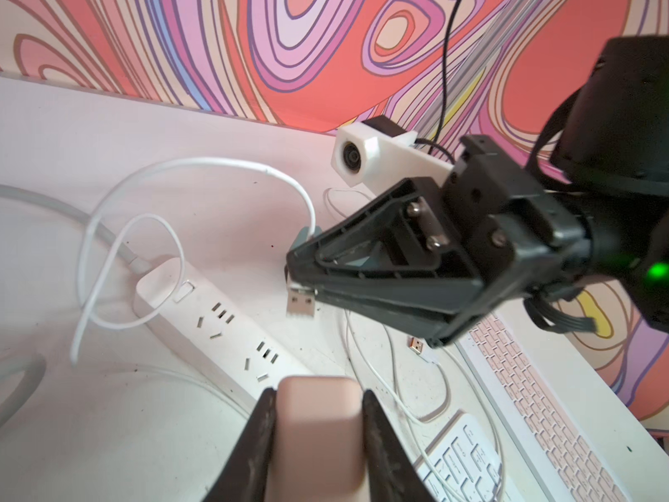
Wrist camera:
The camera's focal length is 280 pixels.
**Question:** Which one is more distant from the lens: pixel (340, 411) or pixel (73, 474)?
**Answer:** Pixel (73, 474).

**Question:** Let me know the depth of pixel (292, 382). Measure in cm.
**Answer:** Somewhere near 8.4 centimeters.

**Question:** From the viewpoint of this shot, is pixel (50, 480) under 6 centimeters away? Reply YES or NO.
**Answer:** NO

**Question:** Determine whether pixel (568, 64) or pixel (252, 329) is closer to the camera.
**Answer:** Pixel (252, 329).

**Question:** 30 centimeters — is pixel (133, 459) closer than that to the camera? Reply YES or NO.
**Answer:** YES

